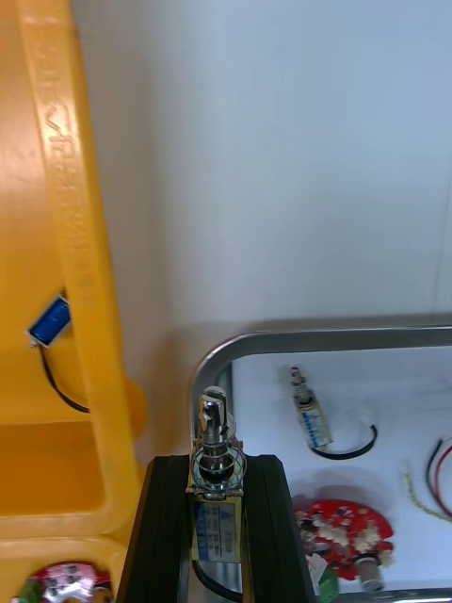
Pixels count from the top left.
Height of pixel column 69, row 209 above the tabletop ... 7 cm
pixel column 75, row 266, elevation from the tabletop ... 7 cm
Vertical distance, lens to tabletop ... 21 cm
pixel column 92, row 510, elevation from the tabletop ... 6 cm
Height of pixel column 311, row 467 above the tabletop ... 0 cm
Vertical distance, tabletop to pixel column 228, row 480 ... 13 cm
